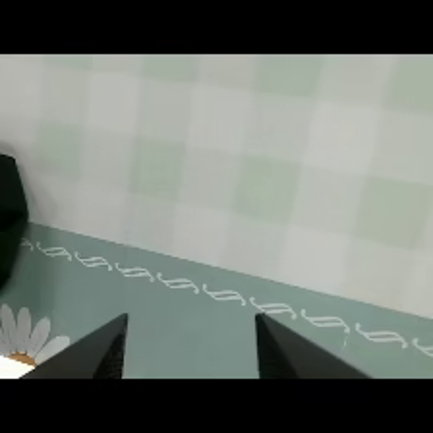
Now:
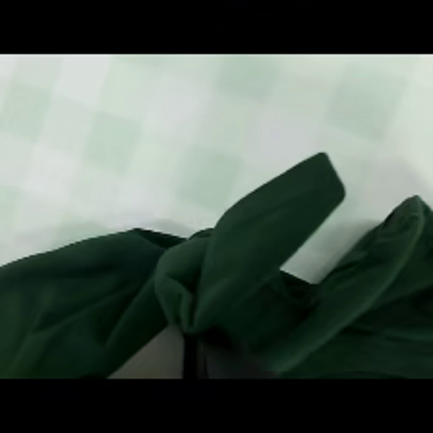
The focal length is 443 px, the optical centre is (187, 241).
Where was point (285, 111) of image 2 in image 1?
out of view
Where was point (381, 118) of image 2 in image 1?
out of view
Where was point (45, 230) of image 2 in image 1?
out of view
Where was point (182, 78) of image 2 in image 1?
out of view
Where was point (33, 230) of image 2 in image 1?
out of view
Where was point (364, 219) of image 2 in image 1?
out of view
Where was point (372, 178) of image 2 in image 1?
out of view
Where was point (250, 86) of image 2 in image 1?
out of view
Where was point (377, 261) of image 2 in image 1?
out of view
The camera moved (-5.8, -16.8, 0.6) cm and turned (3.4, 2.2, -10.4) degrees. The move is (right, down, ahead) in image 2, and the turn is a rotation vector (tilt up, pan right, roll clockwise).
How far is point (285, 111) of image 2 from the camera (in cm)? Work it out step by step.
In image 1: out of view, so can't triangulate
Depth by eye ≈ 30.2 cm
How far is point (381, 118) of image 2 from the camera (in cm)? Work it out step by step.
In image 1: out of view, so can't triangulate
Depth by eye ≈ 28.5 cm
